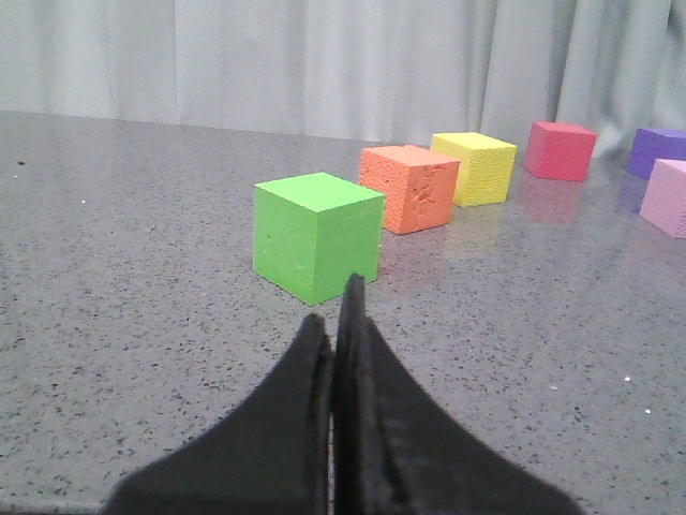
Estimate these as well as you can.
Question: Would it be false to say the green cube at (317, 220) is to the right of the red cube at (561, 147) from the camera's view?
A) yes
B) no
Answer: A) yes

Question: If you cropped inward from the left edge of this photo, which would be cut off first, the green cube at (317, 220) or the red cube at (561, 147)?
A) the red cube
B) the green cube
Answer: B) the green cube

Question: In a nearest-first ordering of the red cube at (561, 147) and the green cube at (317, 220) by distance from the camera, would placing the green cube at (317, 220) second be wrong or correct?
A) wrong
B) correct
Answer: A) wrong

